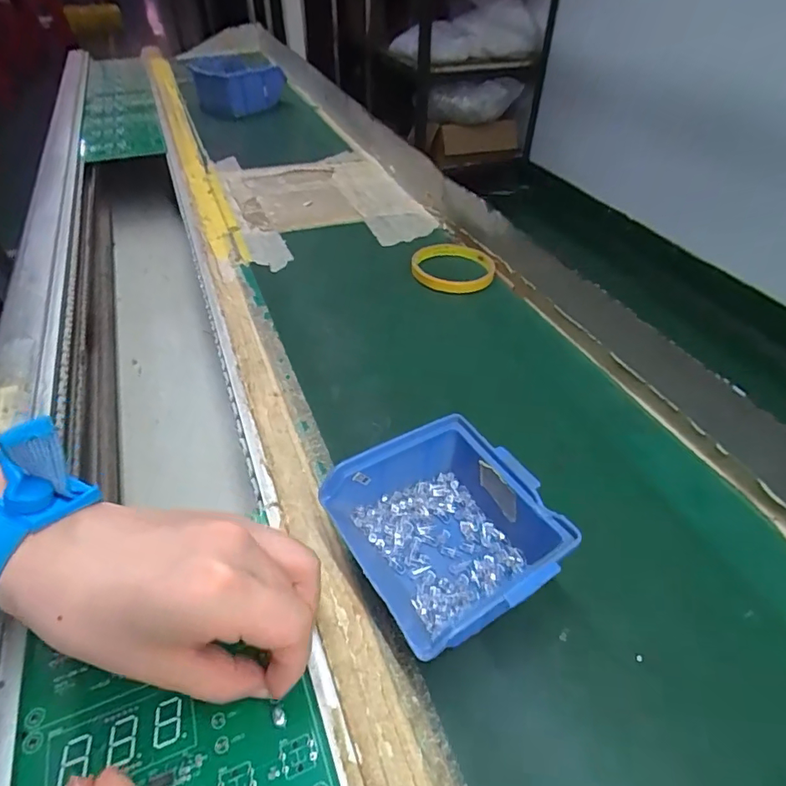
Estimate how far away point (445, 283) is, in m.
0.510
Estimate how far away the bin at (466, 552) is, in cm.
26.8
